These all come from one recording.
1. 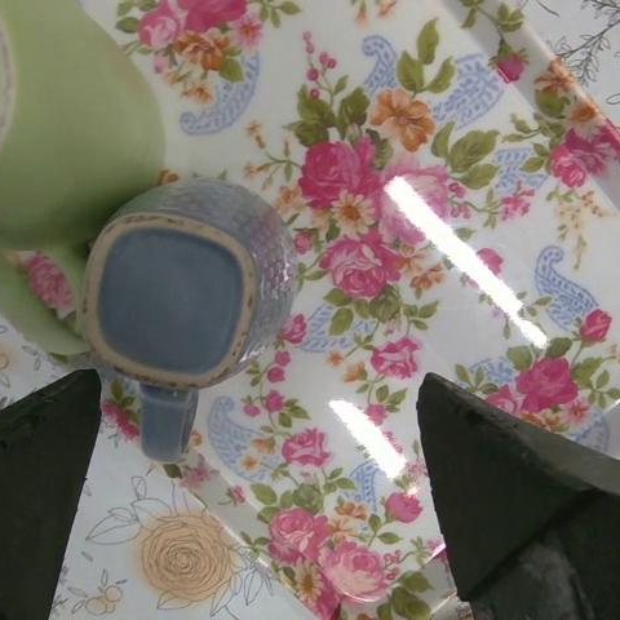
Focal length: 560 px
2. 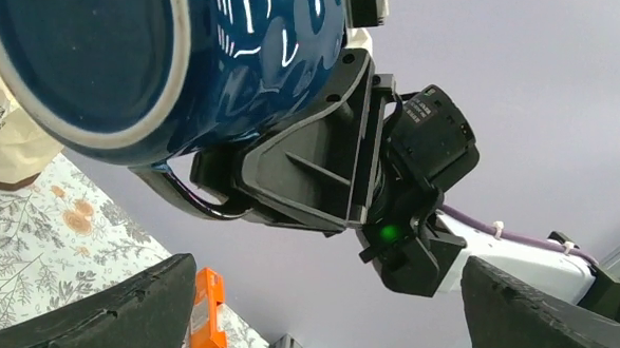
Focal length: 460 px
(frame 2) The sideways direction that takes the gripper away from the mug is right.
